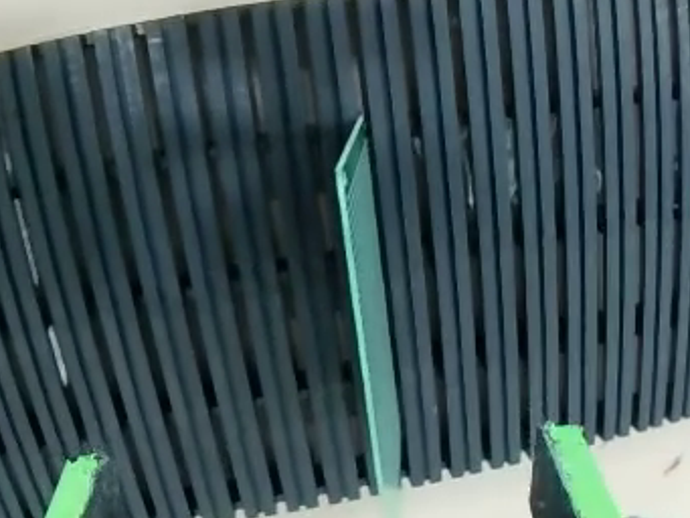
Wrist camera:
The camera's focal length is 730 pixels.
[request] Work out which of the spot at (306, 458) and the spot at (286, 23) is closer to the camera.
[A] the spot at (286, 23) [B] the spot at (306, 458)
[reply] A
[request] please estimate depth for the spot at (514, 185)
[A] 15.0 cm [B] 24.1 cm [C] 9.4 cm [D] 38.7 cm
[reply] B
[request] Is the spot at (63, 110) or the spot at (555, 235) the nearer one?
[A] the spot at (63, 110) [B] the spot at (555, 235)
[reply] A
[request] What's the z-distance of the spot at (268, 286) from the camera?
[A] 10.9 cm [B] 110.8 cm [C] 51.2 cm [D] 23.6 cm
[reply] D
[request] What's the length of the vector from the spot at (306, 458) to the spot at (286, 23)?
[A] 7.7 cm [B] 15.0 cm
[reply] B
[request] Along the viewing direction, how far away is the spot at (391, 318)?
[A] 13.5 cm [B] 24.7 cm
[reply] B
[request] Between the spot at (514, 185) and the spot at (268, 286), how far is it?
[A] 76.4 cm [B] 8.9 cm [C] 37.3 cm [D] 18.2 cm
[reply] B
